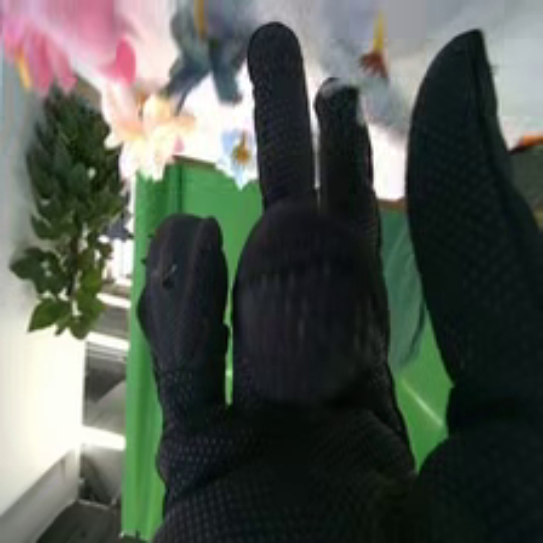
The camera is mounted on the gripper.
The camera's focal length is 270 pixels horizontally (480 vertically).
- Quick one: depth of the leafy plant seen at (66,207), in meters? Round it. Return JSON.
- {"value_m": 1.7}
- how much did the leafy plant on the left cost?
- Can't tell the plant's price from a photo.
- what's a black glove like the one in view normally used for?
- covering and protecting a hand
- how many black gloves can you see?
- There is one black glove in view.
